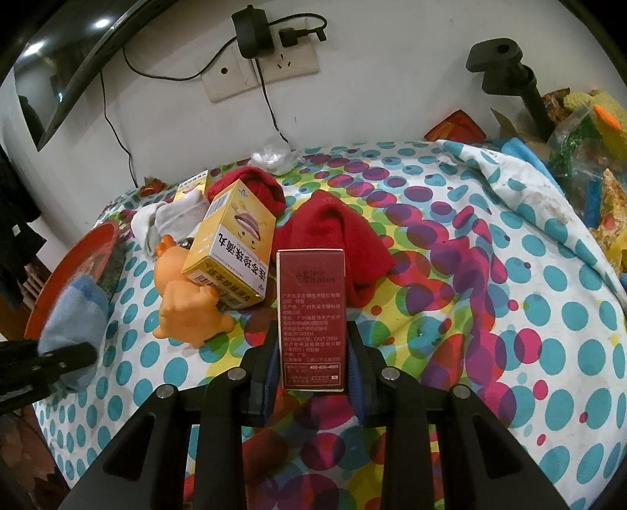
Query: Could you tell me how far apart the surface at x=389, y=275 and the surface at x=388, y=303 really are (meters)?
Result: About 0.022 m.
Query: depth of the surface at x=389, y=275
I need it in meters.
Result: About 0.156 m.
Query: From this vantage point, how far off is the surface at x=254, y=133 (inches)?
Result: About 12.9 in.
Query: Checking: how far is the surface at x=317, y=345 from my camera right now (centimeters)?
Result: About 9.5 cm.
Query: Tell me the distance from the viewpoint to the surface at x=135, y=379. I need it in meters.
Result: About 0.141 m.
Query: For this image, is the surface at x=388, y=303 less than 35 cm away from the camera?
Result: Yes.
